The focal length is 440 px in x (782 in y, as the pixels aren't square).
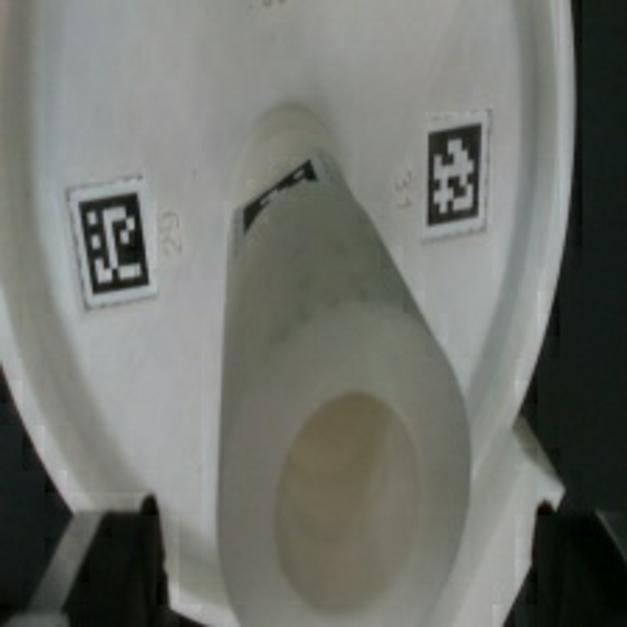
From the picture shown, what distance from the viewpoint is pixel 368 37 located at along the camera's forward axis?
15.6 centimetres

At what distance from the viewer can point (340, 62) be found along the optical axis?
156 mm

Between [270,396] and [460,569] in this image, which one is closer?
[270,396]

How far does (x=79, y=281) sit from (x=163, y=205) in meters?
0.035

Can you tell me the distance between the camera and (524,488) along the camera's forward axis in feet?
0.571

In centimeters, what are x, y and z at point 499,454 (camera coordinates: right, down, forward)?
(7.5, 3.4, 18.4)

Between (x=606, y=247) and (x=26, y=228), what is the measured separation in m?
0.225

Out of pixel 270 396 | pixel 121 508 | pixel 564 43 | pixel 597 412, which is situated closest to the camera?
pixel 270 396

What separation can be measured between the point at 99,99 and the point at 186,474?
0.288ft

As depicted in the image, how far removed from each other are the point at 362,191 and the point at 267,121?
3.9cm

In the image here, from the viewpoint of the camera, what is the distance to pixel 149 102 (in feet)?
0.495

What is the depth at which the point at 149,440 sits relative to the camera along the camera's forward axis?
0.178 meters

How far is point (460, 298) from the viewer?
182 millimetres

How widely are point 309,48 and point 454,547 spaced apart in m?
0.109

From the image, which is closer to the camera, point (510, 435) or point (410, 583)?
point (410, 583)

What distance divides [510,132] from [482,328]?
0.151 ft

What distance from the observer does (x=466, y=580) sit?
0.185m

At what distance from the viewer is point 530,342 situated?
0.178 metres

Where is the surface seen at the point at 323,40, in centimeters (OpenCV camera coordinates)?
(0.2, -5.2, 15.4)

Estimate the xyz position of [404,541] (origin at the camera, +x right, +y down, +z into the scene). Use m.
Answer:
(0.016, 0.024, 0.081)

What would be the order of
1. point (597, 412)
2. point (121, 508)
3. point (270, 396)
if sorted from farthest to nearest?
point (597, 412) → point (121, 508) → point (270, 396)

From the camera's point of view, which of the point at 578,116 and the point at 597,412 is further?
the point at 597,412

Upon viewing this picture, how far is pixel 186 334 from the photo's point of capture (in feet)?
0.561
